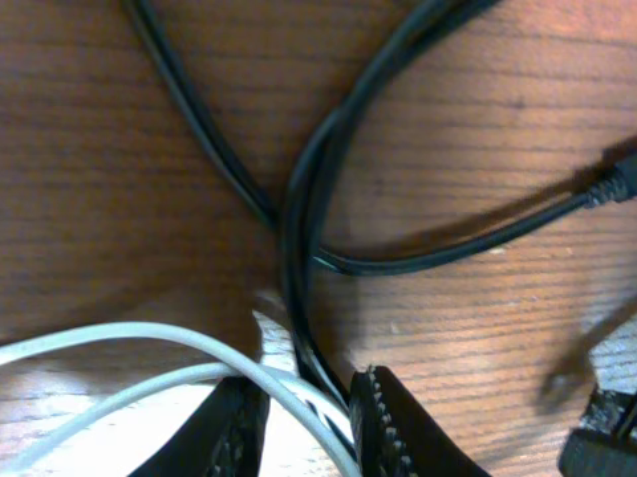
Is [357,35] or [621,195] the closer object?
[357,35]

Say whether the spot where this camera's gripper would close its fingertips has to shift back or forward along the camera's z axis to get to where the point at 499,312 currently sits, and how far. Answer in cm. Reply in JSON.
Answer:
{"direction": "forward", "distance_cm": 2.2}

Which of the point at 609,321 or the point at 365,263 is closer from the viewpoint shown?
the point at 365,263

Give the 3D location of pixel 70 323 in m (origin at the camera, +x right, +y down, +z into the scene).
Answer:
(-0.049, 0.017, 0.084)

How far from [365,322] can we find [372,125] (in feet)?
0.153

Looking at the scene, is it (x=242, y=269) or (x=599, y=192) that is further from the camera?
(x=599, y=192)

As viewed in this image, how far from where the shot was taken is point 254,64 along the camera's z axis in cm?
8.0

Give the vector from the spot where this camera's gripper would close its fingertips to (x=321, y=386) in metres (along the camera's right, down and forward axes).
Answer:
(0.003, 0.001, 0.008)

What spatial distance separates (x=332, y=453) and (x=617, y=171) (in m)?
0.099

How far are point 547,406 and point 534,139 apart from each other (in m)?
0.085

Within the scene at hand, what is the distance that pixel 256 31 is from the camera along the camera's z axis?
0.078 meters

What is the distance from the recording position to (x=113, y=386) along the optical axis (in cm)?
9.0

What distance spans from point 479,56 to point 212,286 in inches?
2.98

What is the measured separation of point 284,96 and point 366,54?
19mm

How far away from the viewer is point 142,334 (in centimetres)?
8.6

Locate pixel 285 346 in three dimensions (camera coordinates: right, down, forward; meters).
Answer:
(-0.008, 0.025, 0.100)

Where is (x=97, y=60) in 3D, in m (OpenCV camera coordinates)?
(-0.038, -0.030, 0.072)

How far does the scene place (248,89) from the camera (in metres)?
0.081

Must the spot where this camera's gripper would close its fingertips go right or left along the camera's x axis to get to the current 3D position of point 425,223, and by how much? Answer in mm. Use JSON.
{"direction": "right", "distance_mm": 28}

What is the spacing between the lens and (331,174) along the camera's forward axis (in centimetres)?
9.0

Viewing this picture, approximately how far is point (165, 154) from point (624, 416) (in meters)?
0.149

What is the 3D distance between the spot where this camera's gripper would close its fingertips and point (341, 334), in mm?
16

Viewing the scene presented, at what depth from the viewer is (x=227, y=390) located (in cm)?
7.9

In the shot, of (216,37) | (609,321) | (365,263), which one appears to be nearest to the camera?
(216,37)

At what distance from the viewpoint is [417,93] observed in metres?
0.091

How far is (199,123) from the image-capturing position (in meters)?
0.079

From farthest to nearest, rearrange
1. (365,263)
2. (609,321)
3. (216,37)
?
(609,321), (365,263), (216,37)
